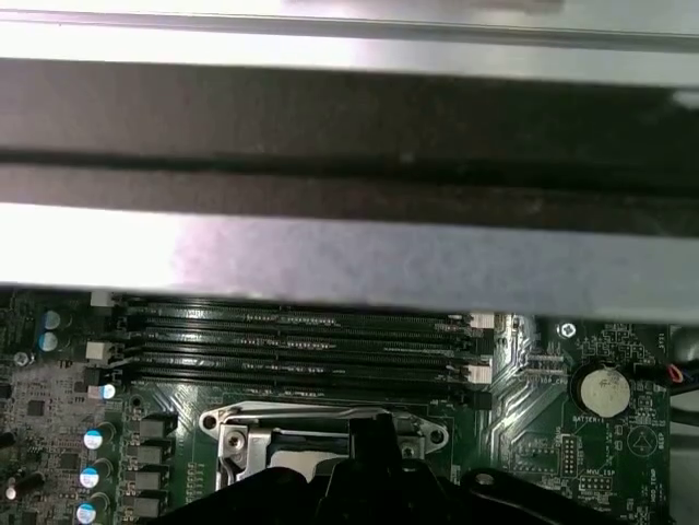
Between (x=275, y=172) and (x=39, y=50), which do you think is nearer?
(x=275, y=172)

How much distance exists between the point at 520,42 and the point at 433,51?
0.044m

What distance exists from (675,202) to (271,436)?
0.550 feet

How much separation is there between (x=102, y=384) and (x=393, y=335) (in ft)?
0.380

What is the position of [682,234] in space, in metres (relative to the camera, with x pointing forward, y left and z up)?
(0.033, -0.026, 0.002)

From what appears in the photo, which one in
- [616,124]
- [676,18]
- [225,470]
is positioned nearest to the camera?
[616,124]

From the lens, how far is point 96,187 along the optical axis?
0.034 meters

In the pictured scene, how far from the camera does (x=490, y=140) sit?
33 millimetres

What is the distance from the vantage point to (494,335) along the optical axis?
0.591ft

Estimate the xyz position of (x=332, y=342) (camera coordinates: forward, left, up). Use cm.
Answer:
(17.9, 0.6, -3.1)

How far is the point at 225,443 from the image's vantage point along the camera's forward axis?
0.174m

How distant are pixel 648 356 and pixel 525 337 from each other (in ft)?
0.170

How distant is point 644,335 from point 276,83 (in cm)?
20.0

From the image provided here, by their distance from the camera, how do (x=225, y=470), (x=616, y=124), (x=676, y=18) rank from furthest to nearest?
(x=676, y=18) > (x=225, y=470) > (x=616, y=124)

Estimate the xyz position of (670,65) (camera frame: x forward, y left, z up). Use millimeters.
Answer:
(211, -159, 99)

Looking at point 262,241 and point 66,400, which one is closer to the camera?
point 262,241

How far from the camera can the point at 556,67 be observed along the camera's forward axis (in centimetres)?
21.2

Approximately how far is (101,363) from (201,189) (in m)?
0.164

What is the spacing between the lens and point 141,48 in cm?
21.3

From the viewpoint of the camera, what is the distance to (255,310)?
0.181 metres

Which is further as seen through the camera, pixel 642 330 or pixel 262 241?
pixel 642 330

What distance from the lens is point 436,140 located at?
33mm

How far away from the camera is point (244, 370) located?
18.0 centimetres
